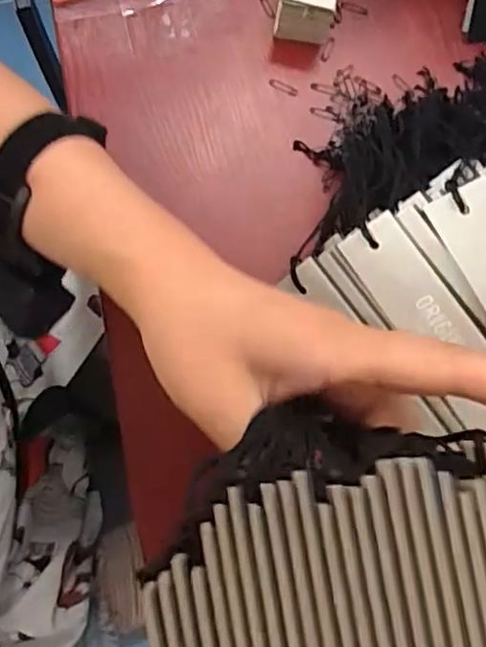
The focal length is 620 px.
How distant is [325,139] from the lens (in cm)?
37.6

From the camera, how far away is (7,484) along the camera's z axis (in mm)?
377

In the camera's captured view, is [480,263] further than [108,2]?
No

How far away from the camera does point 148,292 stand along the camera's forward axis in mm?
241

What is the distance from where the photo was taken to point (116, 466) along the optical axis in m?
0.57

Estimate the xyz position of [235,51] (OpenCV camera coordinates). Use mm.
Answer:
(-5, -175, 379)

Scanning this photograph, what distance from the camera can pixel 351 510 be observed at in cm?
17.8

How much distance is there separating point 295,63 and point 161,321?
0.760 feet

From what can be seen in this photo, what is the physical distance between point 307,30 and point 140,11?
0.361 ft

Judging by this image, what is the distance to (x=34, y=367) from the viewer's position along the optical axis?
482mm

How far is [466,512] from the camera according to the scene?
17.8cm

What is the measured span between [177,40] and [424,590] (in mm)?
331

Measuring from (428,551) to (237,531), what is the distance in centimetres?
5.0

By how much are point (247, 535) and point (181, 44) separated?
1.019ft

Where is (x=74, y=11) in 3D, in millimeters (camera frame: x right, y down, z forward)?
(-111, -206, 374)

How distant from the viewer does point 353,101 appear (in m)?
0.38

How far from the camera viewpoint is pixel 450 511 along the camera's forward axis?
0.585 feet

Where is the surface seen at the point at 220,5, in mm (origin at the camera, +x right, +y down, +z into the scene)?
(-14, -211, 386)

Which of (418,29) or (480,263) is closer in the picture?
(480,263)

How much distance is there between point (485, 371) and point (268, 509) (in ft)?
0.26
